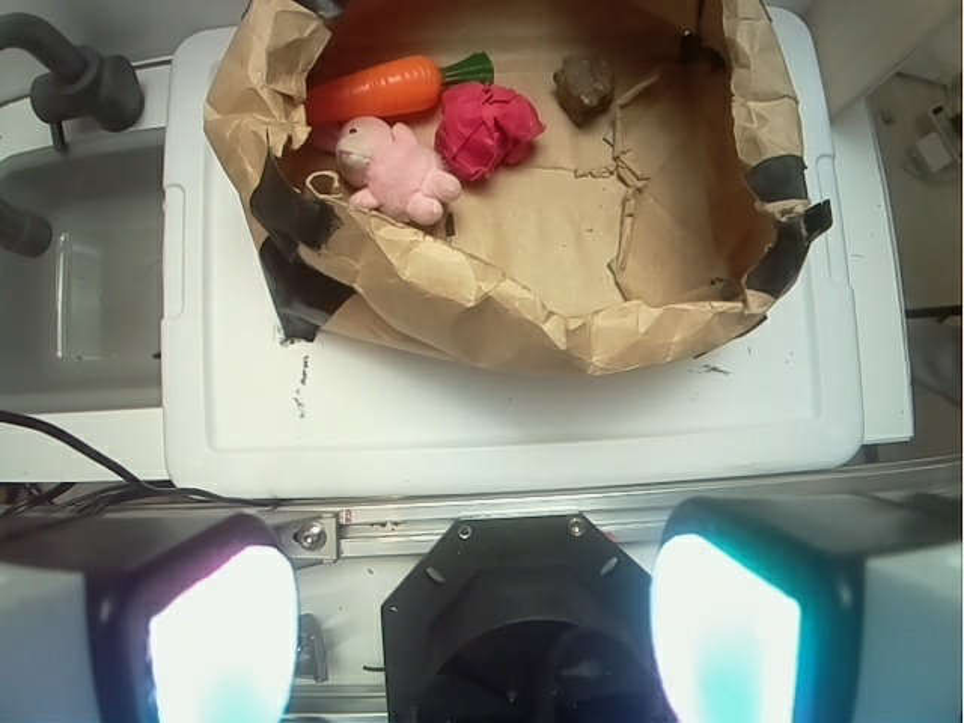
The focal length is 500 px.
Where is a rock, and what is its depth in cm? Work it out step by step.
Pixel: (583, 83)
Edge pixels: (565, 58), (603, 112)
Apparent span = √((603 − 565)² + (112 − 58)²) = 66 px
Physical span ≈ 3.8 cm
Depth = focal length × physical span / apparent span = 500 × 3.8 / 66 = 28.8 cm
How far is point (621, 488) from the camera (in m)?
0.275
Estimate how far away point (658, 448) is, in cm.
27.3
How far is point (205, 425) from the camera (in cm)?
28.2
